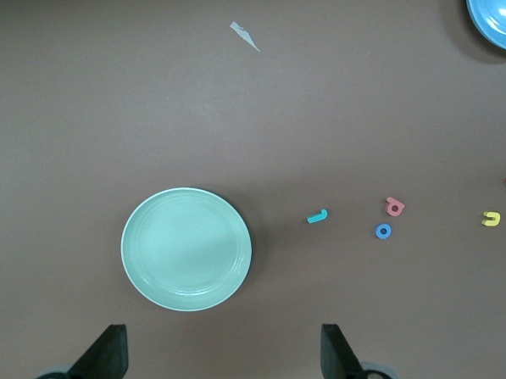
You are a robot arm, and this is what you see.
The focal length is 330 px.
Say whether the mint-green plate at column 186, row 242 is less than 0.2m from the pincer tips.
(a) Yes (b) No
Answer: b
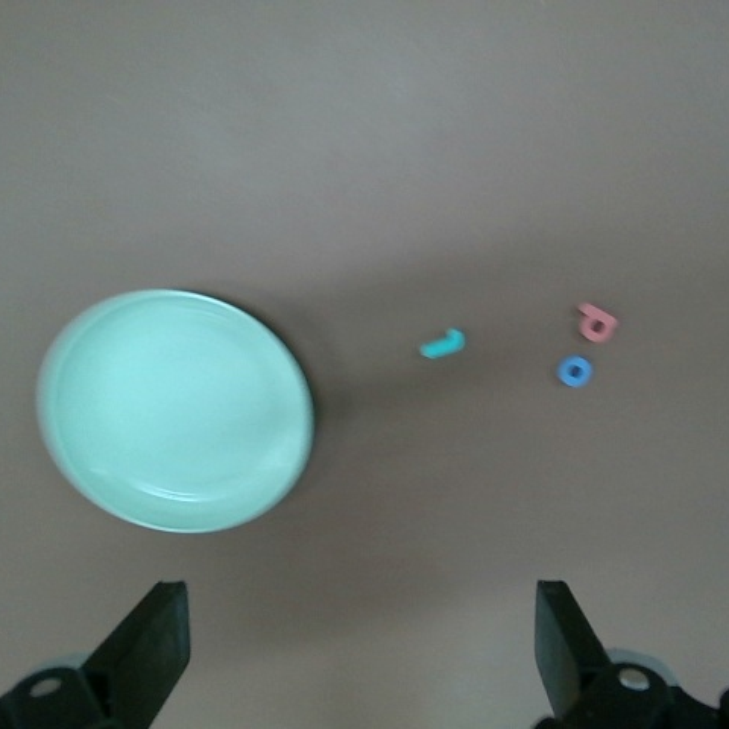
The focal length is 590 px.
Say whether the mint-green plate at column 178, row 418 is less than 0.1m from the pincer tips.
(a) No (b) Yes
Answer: a
